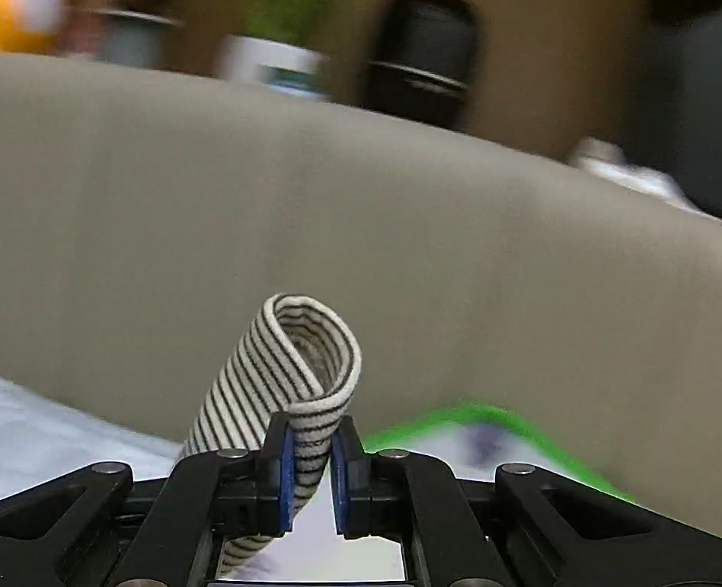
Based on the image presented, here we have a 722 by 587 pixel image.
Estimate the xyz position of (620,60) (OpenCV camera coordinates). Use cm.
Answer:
(46.4, -40.3, 86.7)

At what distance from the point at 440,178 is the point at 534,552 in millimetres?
408

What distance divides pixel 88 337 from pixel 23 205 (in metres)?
0.15

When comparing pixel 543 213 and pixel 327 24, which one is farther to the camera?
pixel 327 24

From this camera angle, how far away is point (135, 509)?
8.6 cm

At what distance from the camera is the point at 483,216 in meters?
0.46

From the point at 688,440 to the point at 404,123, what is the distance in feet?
1.32

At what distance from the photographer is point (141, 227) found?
0.48 m

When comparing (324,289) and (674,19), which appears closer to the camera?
(324,289)

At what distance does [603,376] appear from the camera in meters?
0.47

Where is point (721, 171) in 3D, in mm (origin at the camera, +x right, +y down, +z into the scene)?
(643, -212, 844)

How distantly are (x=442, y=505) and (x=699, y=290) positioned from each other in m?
0.47

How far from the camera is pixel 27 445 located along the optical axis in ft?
1.37

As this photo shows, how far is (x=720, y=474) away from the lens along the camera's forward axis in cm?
48.0

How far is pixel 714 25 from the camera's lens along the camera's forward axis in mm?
795

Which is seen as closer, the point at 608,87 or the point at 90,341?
the point at 90,341

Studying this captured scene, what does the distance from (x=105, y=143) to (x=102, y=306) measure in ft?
0.50

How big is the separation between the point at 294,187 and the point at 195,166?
0.09m

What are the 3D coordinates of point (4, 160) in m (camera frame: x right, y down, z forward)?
(-0.352, -0.135, 0.476)

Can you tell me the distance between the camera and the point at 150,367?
1.657 ft

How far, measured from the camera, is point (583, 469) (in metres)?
0.49
